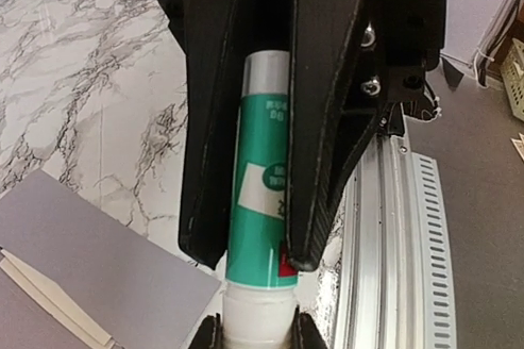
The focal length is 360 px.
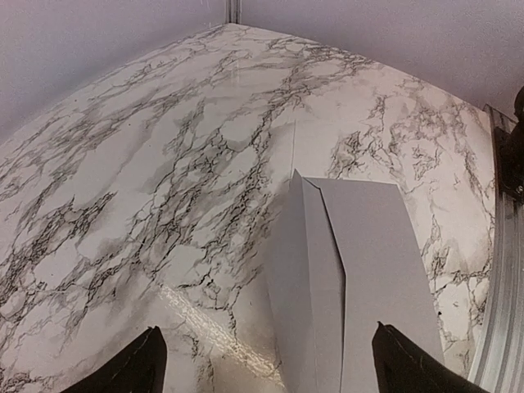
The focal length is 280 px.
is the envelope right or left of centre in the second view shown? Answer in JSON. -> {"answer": "right"}
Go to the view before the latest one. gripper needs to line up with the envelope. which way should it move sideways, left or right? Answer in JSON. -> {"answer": "left"}
